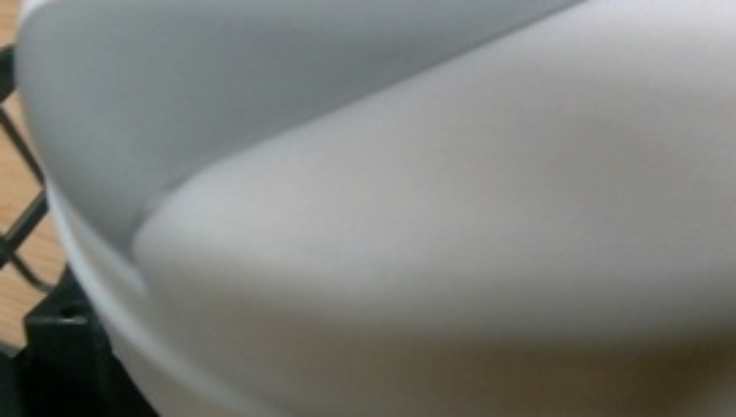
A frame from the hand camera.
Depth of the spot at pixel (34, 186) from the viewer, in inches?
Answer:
10.1 inches
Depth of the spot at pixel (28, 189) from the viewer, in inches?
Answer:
10.1 inches
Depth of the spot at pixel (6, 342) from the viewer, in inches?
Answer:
8.3 inches
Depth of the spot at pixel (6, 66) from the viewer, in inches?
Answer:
5.6 inches
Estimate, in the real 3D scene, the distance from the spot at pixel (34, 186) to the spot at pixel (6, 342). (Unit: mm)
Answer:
76 millimetres
